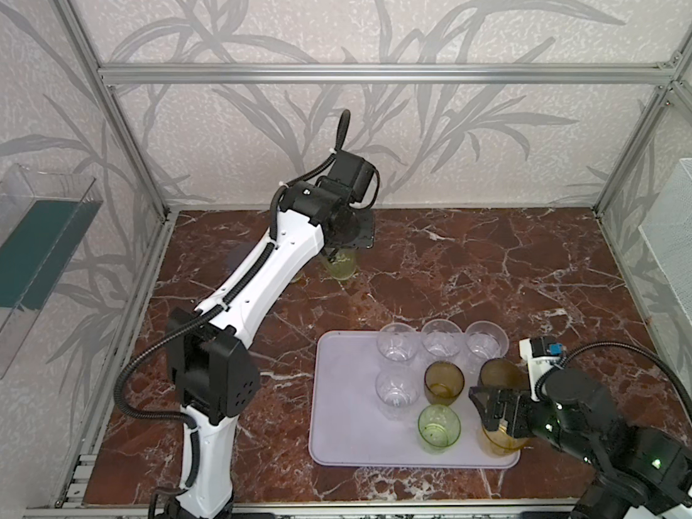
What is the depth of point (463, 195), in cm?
126.3
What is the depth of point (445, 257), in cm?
114.0
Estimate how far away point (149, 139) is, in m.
1.109
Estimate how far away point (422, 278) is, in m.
1.096
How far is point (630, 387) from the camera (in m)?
0.925
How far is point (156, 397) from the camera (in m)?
0.909
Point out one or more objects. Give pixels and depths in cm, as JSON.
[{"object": "green cup back", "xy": [437, 424], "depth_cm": 86.5}, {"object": "clear cup", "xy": [442, 338], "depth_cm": 93.6}, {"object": "olive green textured cup", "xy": [442, 383], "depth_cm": 90.6}, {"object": "lilac plastic tray", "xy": [365, 406], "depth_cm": 89.3}, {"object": "clear cup", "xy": [396, 341], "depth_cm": 92.7}]
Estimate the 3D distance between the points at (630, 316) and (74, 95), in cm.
126.4
